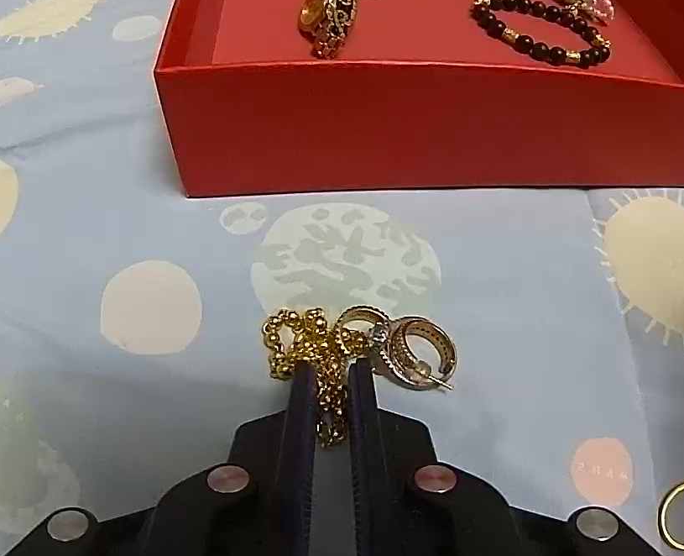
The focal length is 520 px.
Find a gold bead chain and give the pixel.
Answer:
(310, 346)

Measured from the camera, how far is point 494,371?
133mm

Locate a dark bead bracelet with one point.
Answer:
(545, 31)

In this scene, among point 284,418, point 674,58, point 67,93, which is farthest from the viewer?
point 674,58

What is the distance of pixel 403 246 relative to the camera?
0.152 metres

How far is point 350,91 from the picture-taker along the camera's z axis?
5.05 inches

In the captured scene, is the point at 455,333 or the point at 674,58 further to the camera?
the point at 674,58

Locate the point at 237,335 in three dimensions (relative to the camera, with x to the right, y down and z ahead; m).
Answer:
(-0.027, 0.015, 0.134)

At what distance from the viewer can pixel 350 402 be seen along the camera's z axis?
107 mm

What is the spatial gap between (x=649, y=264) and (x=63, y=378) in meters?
0.185

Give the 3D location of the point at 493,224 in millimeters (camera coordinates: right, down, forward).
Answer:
(48, -17, 160)

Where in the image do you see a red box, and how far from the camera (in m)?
[461,132], 0.144 m

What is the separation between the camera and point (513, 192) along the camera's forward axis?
6.60 inches

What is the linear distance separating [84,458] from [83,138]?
115 mm

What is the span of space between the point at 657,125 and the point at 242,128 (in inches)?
5.23

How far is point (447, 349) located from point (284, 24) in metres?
0.163

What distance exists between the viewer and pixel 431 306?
14.3cm

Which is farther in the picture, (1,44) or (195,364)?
(1,44)

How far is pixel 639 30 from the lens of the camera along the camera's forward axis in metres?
0.240

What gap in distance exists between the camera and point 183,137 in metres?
0.136
